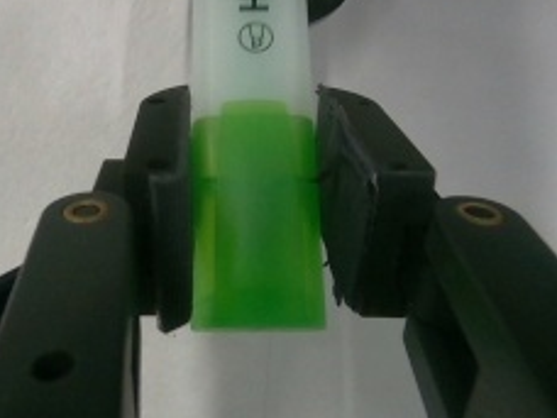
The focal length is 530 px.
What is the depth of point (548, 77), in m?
0.148
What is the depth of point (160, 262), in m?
0.082
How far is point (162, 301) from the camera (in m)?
0.084
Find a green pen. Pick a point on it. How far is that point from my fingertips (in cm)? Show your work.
Where the fingertips would meet: at (241, 160), depth ≈ 10.8 cm
Green pen: at (255, 187), depth ≈ 8.9 cm
Ahead = object depth - fingertip depth = 8.9 - 10.8 = -1.9 cm
Right of the fingertips ≈ 0.2 cm
Down from the fingertips ≈ 0.5 cm
Total distance = sqrt(ahead^2 + right^2 + down^2) = sqrt((-1.9)^2 + 0.2^2 + 0.5^2) = 2.0 cm
